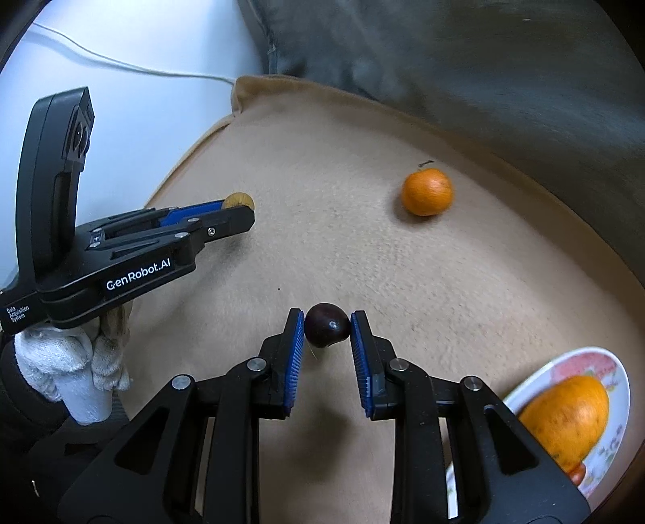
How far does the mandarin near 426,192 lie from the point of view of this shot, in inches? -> It's 5.9 in away.
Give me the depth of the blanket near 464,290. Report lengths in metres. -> Looks like 0.148 m.
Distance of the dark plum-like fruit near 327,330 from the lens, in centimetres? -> 11.8 cm.
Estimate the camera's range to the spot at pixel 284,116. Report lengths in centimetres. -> 25.5 cm from the camera.
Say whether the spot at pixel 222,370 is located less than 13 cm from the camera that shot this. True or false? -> False.
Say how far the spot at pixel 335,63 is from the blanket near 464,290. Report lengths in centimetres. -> Just about 24.6 cm.
